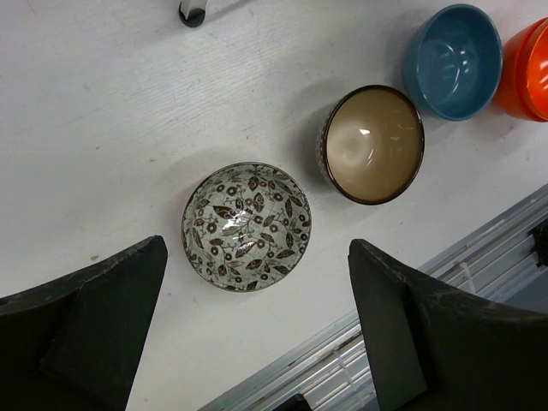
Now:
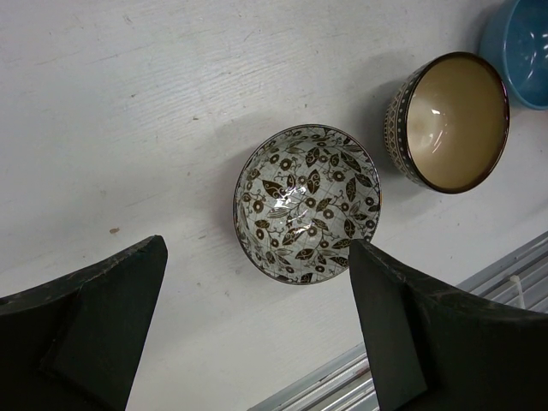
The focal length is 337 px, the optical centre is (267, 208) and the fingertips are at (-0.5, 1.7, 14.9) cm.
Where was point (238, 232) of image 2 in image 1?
[188, 255]
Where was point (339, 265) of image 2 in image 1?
[280, 272]
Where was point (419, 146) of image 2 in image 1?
[354, 162]
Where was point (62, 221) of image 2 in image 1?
[51, 254]
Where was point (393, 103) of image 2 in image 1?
[318, 132]
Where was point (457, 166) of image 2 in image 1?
[384, 179]
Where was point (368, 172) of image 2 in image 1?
[297, 195]
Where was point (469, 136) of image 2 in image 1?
[394, 152]
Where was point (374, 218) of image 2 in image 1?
[306, 232]
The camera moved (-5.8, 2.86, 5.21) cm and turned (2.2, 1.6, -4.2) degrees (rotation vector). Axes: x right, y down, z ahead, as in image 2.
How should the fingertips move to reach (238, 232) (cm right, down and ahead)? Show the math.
Same point in image 1: (188, 255)
Lens distortion: small
Without the rotation = (188, 255) rotated by (-2.2, -1.6, 4.2) degrees = (174, 262)
Parallax in x = 174 − 238 = -64 px
Pixels from centre = 174 − 267 = -93 px
Depth = (focal length × move right − pixels from centre × move ahead) / parallax = (337 × (-5.8) − (-93) × 5.21) / (-64) = (-1954.6 − (-484.53)) / (-64) = -1470.07 / (-64) = 23.0 cm
Right of the camera = (x − centre x) × depth / focal length = (238 − 267) × 23.0 / 337 = -2.0 cm
Down from the camera = (y − centre y) × depth / focal length = (232 − 208) × 23.0 / 337 = 1.6 cm
Offset = (right, down, depth) − fingertips = (-2.0, 1.6, 23.0) − (-0.5, 1.7, 14.9) = (-1.5, -0.1, 8.1) cm
Between the fingers? no
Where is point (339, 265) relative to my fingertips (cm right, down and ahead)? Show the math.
Same point in image 1: (280, 272)
Lens distortion: small
Without the rotation = (280, 272) rotated by (-2.2, -1.6, 4.2) degrees = (265, 286)
Parallax in x = 265 − 339 = -74 px
Pixels from centre = 265 − 267 = -2 px
Depth = (focal length × move right − pixels from centre × move ahead) / parallax = (337 × (-5.8) − (-2) × 5.21) / (-74) = (-1954.6 − (-10.42)) / (-74) = -1944.18 / (-74) = 26.3 cm
Right of the camera = (x − centre x) × depth / focal length = (339 − 267) × 26.3 / 337 = 5.6 cm
Down from the camera = (y − centre y) × depth / focal length = (265 − 208) × 26.3 / 337 = 4.4 cm
Offset = (right, down, depth) − fingertips = (5.6, 4.4, 26.3) − (-0.5, 1.7, 14.9) = (6.1, 2.7, 11.4) cm
Between the fingers? no
